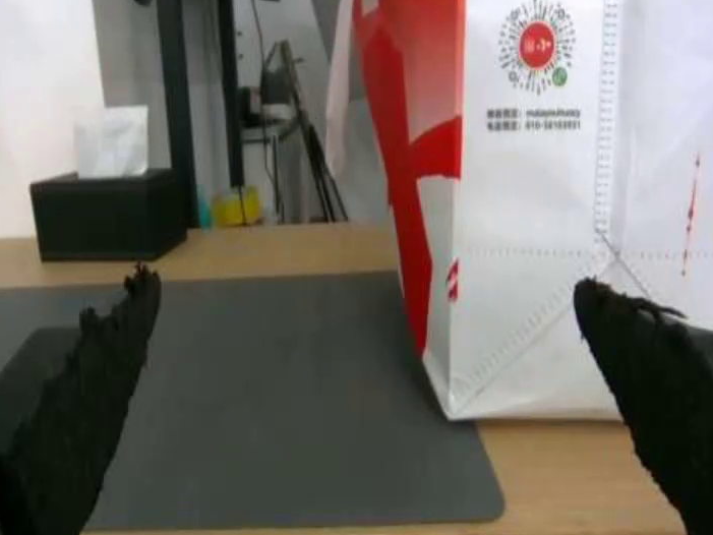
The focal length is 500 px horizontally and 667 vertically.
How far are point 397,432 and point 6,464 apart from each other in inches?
12.78

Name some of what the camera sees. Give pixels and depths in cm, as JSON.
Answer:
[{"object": "bag", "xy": [547, 179], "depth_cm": 33.7}]

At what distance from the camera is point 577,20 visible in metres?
0.327

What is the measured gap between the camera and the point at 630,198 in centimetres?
33.6

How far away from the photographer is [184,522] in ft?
0.991

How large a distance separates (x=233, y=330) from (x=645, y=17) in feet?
1.347

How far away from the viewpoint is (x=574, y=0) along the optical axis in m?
0.326

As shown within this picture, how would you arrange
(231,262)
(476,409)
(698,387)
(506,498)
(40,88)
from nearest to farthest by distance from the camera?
(698,387) < (506,498) < (476,409) < (231,262) < (40,88)

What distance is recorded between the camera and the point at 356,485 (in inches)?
12.97

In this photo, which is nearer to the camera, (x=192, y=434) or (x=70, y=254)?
(x=192, y=434)

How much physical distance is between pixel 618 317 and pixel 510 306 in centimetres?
24.1

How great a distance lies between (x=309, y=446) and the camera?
0.364m

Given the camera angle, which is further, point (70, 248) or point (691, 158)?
point (70, 248)

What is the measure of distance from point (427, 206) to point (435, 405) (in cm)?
12.4

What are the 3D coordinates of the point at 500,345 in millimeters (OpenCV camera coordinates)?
(101, 42, 357)

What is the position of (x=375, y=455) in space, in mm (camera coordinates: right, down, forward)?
(13, 102, 355)

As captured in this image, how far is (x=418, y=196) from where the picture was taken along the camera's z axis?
368 millimetres

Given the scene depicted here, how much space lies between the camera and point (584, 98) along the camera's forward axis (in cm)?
33.0
